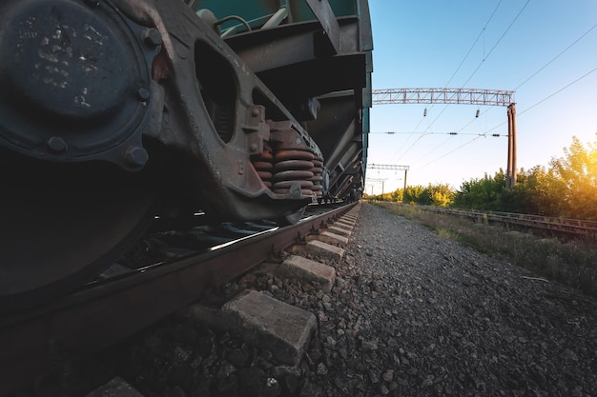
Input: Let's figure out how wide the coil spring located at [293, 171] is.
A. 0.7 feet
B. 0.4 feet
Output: A
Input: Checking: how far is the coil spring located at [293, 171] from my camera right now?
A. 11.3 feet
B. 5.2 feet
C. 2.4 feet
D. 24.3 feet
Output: B
